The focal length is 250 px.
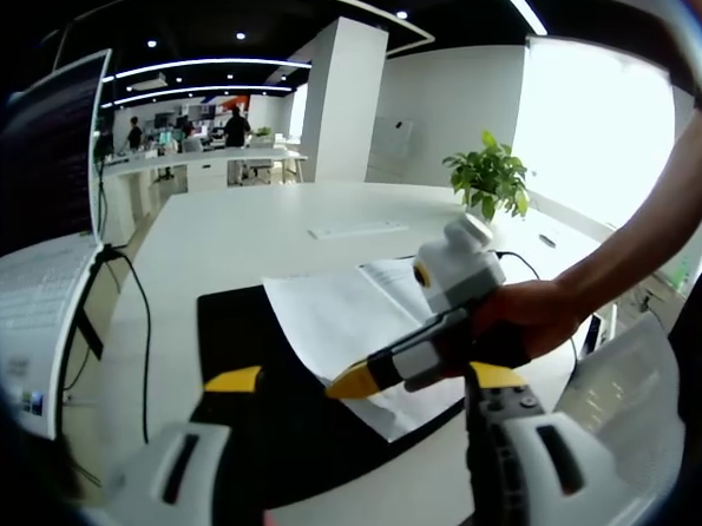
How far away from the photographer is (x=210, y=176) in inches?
75.03

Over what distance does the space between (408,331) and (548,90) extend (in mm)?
2865

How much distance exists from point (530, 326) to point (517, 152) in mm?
2706

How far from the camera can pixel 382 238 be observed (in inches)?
24.57

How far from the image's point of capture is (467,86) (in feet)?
7.257

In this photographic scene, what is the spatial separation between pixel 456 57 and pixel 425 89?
691 millimetres

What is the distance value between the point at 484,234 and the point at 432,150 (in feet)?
10.527

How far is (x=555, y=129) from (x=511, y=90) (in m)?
0.674

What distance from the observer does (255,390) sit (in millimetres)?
82

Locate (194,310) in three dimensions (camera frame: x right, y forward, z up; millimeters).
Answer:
(-236, 314, -73)

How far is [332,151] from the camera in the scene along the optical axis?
2.752 m

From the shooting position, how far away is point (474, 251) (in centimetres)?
18.7

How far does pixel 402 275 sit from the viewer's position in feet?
1.476

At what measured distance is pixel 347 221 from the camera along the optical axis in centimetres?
70.4

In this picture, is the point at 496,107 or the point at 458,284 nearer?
the point at 458,284

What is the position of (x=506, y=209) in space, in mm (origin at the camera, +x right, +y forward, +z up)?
(663, 892, 227)

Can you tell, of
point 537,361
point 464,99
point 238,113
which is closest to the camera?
point 537,361

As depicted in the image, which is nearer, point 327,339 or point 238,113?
point 327,339

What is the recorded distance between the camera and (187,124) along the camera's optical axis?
3514mm

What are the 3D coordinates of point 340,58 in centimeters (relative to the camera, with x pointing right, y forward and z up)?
(-16.3, 214.2, 235.2)

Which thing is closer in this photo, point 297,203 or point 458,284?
point 458,284

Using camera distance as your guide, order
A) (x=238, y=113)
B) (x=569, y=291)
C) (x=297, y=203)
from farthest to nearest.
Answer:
(x=238, y=113) → (x=297, y=203) → (x=569, y=291)

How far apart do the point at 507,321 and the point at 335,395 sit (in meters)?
0.156
